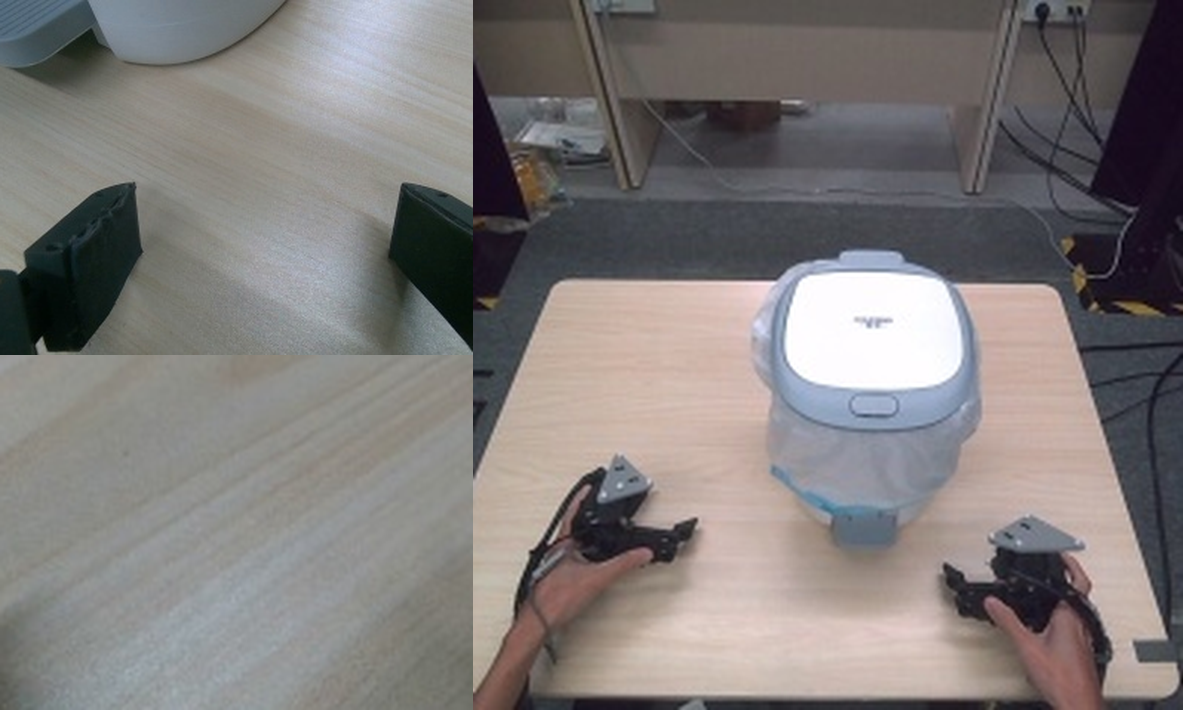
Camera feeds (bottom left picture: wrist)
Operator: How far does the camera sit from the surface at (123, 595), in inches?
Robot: Its depth is about 4.5 inches.
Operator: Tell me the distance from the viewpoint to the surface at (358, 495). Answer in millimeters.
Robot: Somewhere near 127 millimeters.
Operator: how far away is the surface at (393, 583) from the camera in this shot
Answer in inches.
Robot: 4.7 inches or so.
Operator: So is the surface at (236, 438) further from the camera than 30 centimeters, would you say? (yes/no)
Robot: no
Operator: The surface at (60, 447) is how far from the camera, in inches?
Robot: Depth: 5.0 inches.
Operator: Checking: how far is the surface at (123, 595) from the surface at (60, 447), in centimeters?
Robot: My estimate is 3.2 centimeters.
